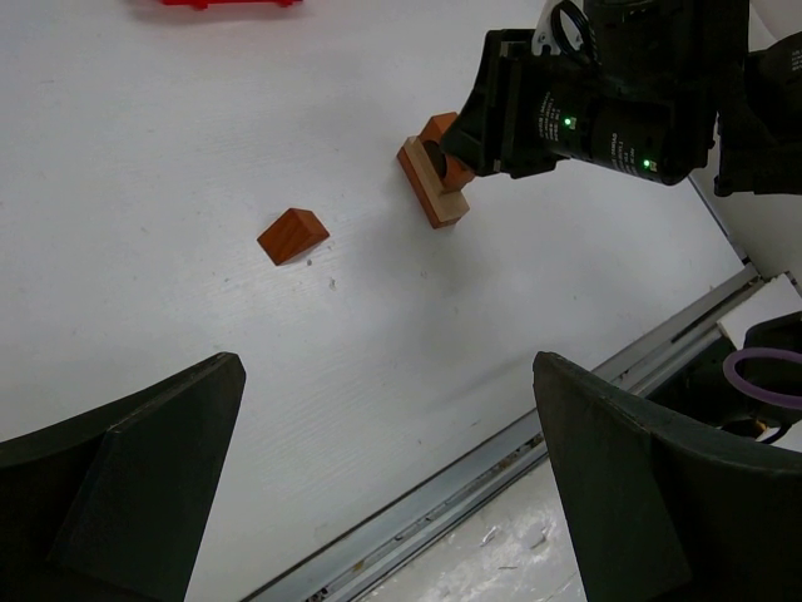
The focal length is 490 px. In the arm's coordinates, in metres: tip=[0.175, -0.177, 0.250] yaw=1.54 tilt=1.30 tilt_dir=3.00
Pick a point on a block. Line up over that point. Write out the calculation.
Block: at (296, 231)
Where the gripper would land: (277, 447)
Gap right in the picture ≈ -0.003 m
Gap up in the picture ≈ 0.168 m
Picture right, in the arm's axes = (cos(yaw), sin(yaw)) = (cos(1.54), sin(1.54)) = (0.031, 1.000)
Picture up, in the arm's axes = (-sin(yaw), cos(yaw)) = (-1.000, 0.031)
Move = gap right × picture right + gap up × picture up = -0.003 × (0.031, 1.000) + 0.168 × (-1.000, 0.031) = (-0.168, 0.002) m
New position = tip + move = (0.175, -0.177) + (-0.168, 0.002) = (0.007, -0.175) m
Length of the move = √((-0.168)² + 0.002²) = 0.168 m
Already lined up (within 0.02 m)? 0.168 ≥ 0.02, so no
